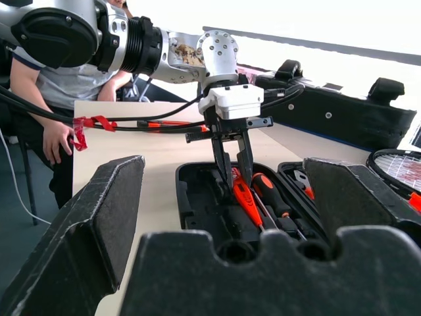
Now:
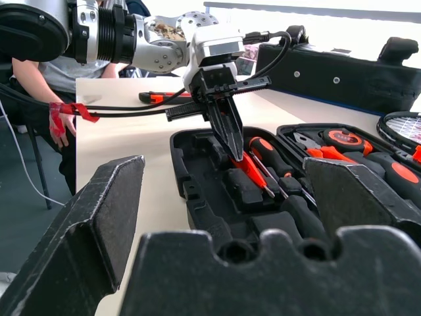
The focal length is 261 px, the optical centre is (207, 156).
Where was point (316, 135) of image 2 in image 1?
hidden
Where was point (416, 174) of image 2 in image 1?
hidden
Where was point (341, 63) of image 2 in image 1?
[333, 99]
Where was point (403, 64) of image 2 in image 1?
[391, 104]
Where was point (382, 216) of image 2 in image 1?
on the gripper
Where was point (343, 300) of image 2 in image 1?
on the gripper
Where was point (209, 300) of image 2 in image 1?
on the gripper
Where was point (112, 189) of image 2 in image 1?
on the gripper
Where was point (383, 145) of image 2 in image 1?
hidden
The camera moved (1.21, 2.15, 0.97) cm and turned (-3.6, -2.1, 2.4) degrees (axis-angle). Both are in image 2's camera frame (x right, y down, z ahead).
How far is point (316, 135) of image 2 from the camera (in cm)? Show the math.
Same point in image 1: hidden, so can't triangulate
Depth ≈ 36.0 cm
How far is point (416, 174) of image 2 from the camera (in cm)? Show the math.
Same point in image 1: hidden, so can't triangulate
Depth ≈ 28.8 cm
